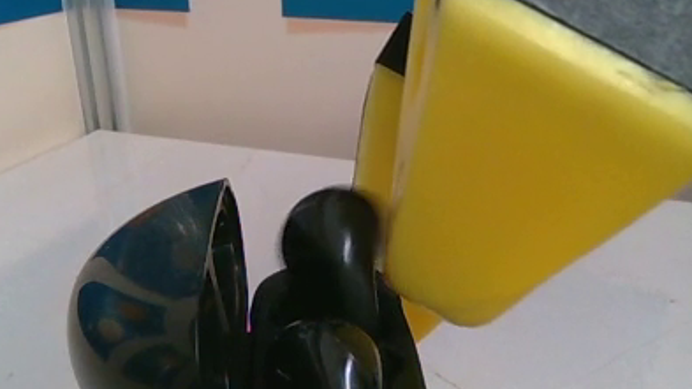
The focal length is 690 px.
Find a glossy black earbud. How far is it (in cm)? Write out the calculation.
Location: (330, 236)
Edges: (283, 259), (373, 261)
Apparent size = √((373 − 283)² + (261 − 259)²) = 90 px
Actual size ≈ 1.1 cm
Depth = focal length × actual size / apparent size = 690 × 1.1 / 90 = 8.4 cm
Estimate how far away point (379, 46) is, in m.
0.694
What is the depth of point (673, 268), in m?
0.486
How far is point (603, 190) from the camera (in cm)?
7.4
